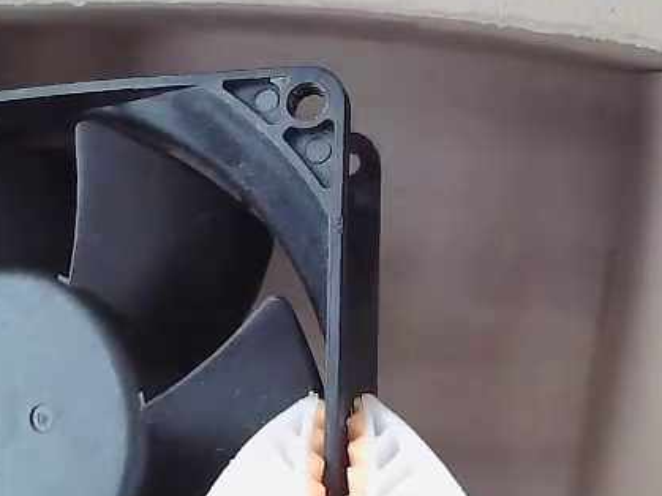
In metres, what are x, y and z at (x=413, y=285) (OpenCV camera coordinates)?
(0.018, 0.008, 0.191)

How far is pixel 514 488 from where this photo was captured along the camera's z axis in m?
0.195

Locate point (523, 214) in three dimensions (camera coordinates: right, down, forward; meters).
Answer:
(0.041, -0.007, 0.183)

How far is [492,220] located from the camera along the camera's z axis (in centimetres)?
18.5

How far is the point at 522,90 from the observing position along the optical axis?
0.179m

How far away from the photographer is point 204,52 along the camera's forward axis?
19.3 cm

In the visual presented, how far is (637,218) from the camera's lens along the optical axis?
17.0 centimetres

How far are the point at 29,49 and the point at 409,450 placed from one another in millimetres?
138

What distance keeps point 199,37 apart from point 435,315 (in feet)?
0.269

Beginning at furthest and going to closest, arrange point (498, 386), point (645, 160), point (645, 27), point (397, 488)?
point (498, 386), point (645, 160), point (397, 488), point (645, 27)

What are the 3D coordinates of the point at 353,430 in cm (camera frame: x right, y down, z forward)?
(0.4, 3.0, 14.1)

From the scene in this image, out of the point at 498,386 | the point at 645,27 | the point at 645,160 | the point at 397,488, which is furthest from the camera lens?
the point at 498,386

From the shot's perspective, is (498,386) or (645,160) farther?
(498,386)

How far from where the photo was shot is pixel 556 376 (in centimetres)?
18.8

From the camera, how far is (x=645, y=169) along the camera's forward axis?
168mm

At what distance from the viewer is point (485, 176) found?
0.603ft

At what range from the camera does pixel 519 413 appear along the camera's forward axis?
19.1cm

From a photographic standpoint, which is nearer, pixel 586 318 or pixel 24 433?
pixel 24 433

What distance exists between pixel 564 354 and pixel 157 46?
0.116 metres

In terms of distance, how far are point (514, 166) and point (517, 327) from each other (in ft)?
0.116

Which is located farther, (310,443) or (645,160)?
(645,160)

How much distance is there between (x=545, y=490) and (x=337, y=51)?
11.1cm

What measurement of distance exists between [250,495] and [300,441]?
0.049 feet
